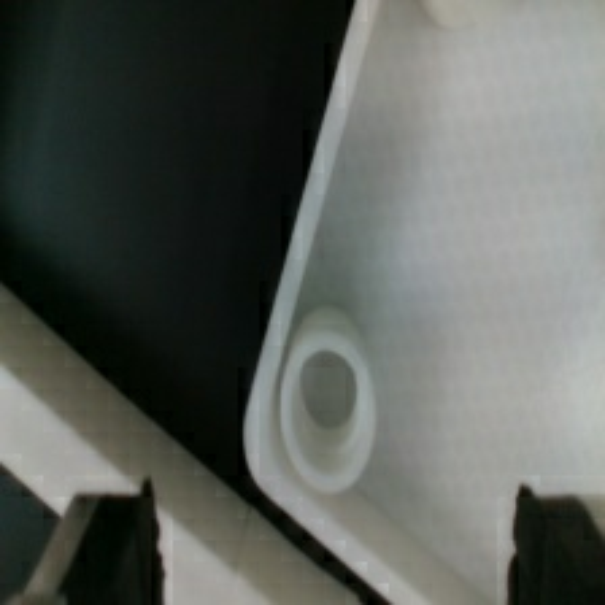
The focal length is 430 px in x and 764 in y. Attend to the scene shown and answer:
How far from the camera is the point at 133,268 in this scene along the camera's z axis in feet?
0.588

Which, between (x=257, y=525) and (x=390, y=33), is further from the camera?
(x=257, y=525)

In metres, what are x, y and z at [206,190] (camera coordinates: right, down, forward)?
(-0.041, -0.024, 0.173)

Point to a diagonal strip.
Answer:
[95,406]

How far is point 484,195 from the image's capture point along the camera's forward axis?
6.34 inches

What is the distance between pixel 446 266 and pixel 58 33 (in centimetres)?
16.3

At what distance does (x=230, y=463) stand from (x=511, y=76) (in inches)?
5.50

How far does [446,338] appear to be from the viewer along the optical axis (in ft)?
0.551

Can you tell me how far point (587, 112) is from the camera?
15.5 centimetres

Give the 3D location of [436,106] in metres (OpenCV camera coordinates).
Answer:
(0.048, -0.040, 0.159)

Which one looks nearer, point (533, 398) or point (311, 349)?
point (311, 349)

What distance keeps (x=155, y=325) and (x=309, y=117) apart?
8.1cm

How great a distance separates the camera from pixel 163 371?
18.2 centimetres

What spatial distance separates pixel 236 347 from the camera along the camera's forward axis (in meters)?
0.178

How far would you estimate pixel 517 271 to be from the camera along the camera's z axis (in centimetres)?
16.3

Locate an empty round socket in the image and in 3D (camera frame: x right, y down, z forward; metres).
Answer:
(330,398), at (0.010, 0.023, 0.172)

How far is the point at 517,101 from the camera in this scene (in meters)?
0.156

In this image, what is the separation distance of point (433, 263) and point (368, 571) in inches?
2.73
